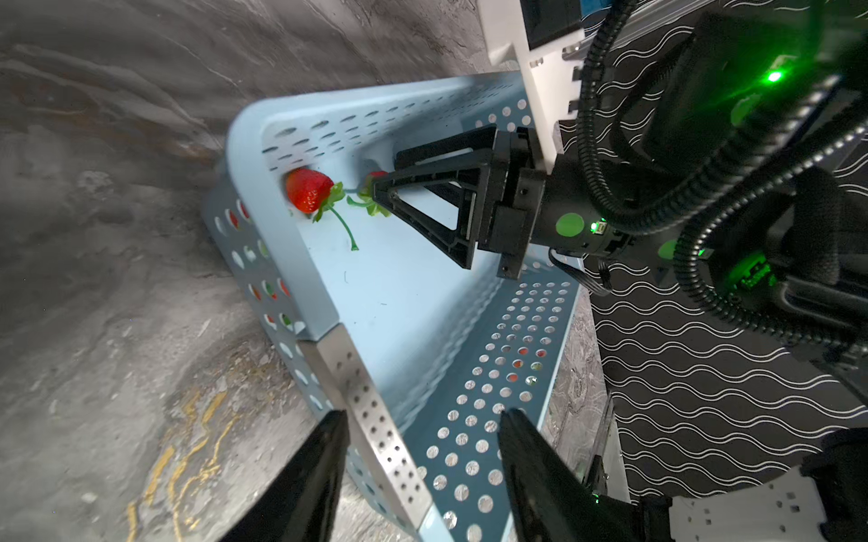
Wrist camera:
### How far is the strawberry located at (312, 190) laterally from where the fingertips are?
left by 6.6 centimetres

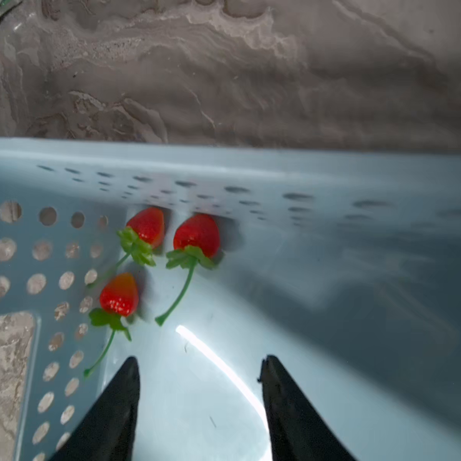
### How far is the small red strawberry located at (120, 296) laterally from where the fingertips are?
left by 4.8 centimetres

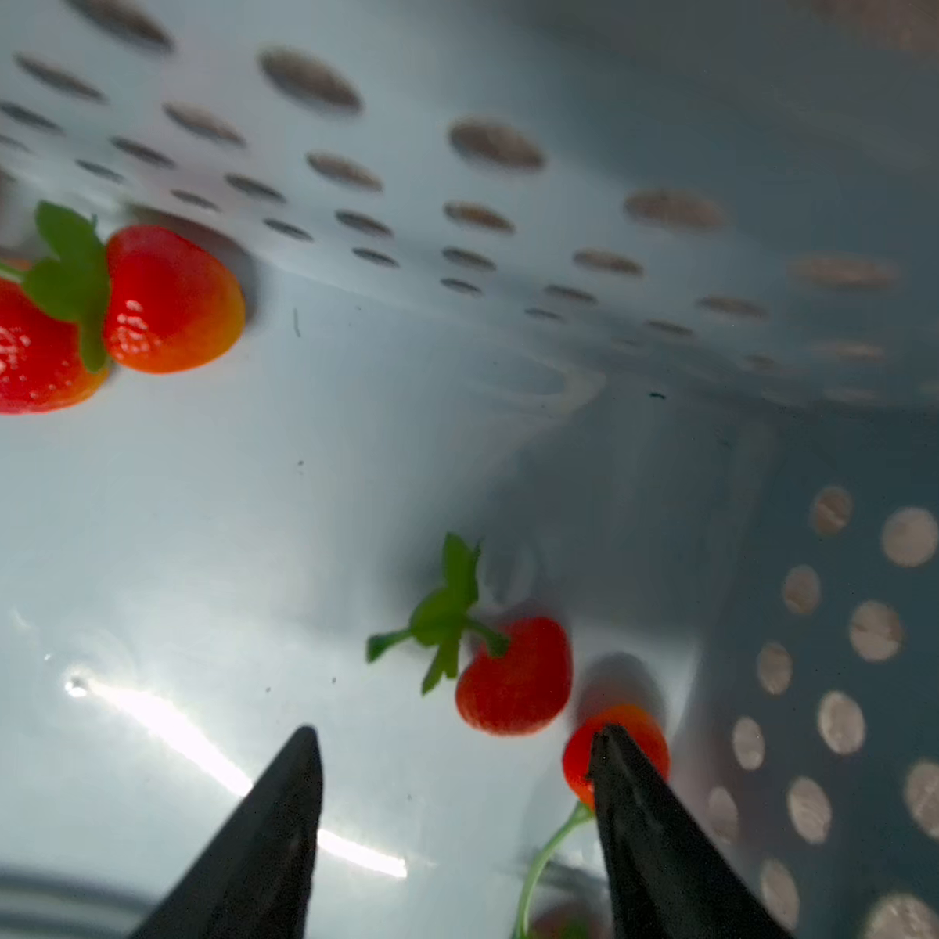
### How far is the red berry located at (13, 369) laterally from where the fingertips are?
left by 8.1 centimetres

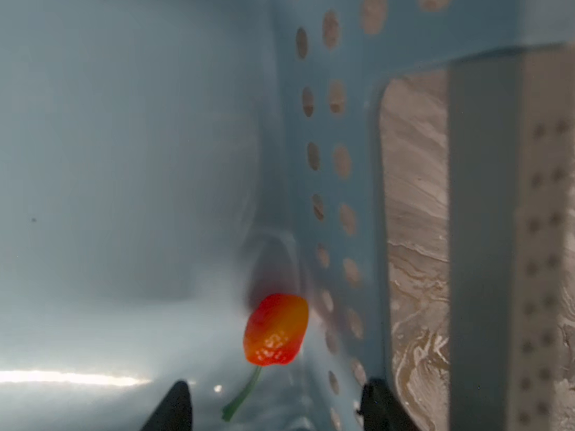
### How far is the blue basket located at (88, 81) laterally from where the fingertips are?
left by 5.6 centimetres

